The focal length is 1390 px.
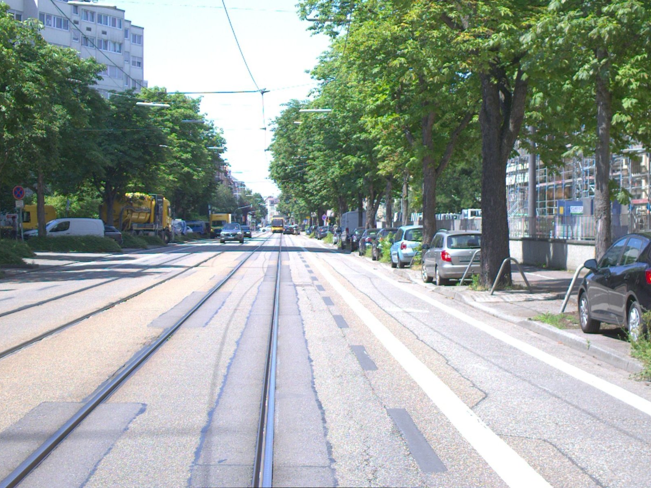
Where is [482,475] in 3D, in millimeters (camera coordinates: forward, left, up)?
(8500, -952, -1398)

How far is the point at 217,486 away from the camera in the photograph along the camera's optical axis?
8.01m

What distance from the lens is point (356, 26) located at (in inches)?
1780

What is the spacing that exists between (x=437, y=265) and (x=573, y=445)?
3007cm

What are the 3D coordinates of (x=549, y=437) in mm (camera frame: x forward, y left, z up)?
(10181, -1628, -1400)

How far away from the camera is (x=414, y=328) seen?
67.9 ft

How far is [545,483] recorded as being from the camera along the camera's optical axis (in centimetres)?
821

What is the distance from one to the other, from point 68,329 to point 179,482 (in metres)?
12.0

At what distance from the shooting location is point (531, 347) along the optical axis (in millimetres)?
18104

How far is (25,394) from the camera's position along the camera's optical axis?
39.7ft

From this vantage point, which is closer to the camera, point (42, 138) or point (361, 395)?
point (361, 395)

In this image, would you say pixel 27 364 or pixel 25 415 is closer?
pixel 25 415

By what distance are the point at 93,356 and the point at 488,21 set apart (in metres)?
15.4

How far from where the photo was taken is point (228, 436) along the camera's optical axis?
987 cm

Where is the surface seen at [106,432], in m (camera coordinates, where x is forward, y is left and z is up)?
(10.01, 1.58, -1.34)

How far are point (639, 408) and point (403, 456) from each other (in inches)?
150

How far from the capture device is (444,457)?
8.98 m

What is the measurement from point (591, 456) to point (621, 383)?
4959mm

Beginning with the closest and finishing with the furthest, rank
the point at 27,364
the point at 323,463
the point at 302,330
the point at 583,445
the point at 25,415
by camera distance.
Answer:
1. the point at 323,463
2. the point at 583,445
3. the point at 25,415
4. the point at 27,364
5. the point at 302,330

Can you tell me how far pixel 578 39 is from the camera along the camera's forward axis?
62.6 ft

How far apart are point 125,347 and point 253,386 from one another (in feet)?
14.1

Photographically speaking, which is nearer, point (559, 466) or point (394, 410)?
point (559, 466)

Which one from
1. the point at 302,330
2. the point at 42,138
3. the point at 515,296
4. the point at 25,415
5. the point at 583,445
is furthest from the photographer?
the point at 42,138
